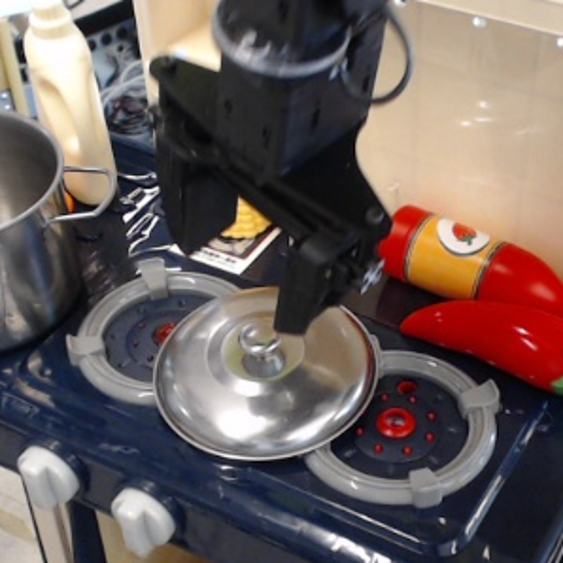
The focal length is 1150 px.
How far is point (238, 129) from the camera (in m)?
0.360
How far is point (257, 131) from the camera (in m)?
0.353
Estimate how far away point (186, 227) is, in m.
0.417
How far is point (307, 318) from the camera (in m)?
0.397
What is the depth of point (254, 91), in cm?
34.3
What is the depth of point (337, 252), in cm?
37.2
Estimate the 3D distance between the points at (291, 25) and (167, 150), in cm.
8.8
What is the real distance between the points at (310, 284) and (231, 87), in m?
0.067
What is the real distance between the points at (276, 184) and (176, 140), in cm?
4.6
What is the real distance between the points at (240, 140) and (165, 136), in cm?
3.8
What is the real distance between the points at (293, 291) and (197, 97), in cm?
7.1
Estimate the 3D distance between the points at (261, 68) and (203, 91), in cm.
6.2
